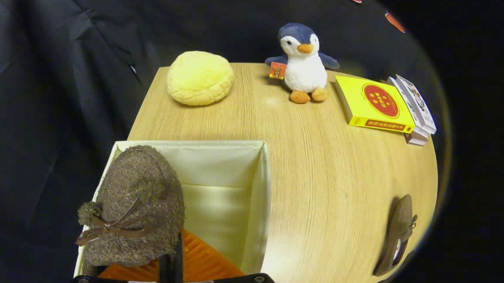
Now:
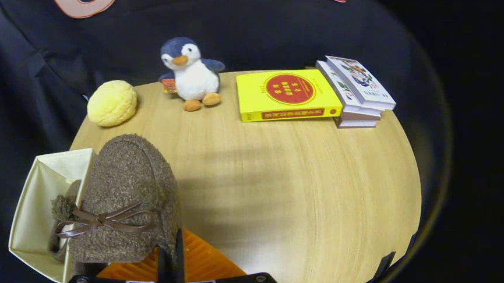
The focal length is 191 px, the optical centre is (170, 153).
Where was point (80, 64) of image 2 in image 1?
[133, 32]
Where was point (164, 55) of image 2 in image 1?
[288, 38]
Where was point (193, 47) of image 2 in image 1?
[316, 38]
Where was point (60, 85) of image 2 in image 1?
[106, 52]
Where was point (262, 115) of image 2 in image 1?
[367, 121]
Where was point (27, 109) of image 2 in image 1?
[61, 78]
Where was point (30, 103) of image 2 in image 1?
[66, 71]
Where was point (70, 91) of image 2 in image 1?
[117, 60]
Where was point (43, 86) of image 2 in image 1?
[86, 51]
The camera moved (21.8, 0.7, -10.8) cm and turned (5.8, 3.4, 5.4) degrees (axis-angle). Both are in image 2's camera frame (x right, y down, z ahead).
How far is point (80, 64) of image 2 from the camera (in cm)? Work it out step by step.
Match in image 1: (133, 32)
Lens distortion: too large to triangulate
Estimated depth: about 83.4 cm
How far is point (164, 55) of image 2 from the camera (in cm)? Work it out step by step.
Match in image 1: (288, 38)
Lens distortion: too large to triangulate
Estimated depth: about 41.8 cm
